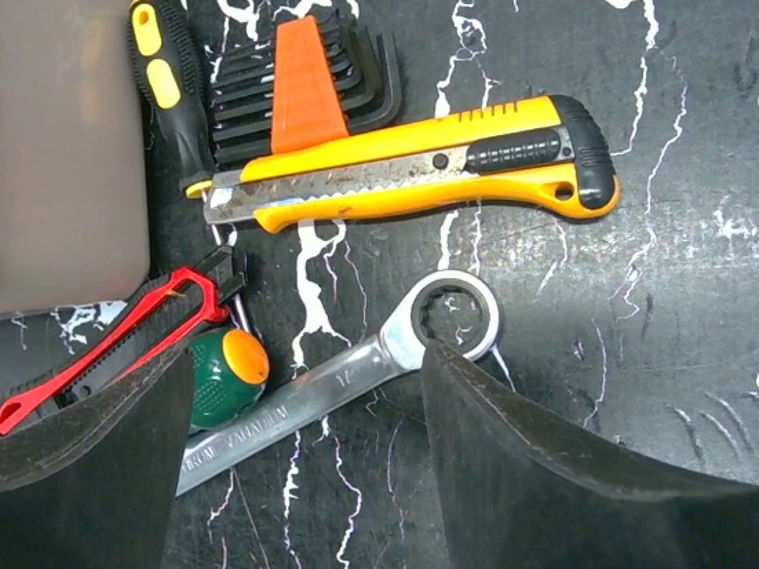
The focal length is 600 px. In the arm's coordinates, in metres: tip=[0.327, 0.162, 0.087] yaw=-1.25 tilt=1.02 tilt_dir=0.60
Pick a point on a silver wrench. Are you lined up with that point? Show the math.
Silver wrench: pixel (383, 357)
Where the gripper would land, going straight down: (381, 349)
Error right in the image: about 0.000 m
Error up in the image: about -0.002 m
Image right, in the arm's axes = (cos(yaw), sin(yaw)) = (cos(-1.25), sin(-1.25)) = (0.315, -0.949)
Image up, in the arm's axes = (-sin(yaw), cos(yaw)) = (0.949, 0.315)
Move = error right * image right + error up * image up = 0.000 * (0.315, -0.949) + (-0.002) * (0.949, 0.315) = (-0.002, -0.001) m
Goal = tip + move = (0.327, 0.162) + (-0.002, -0.001) = (0.325, 0.161) m
Distance to move = sqrt((-0.002)^2 + (-0.001)^2) = 0.002 m
Lined up (within 0.02 m)? 0.002 < 0.02, so yes
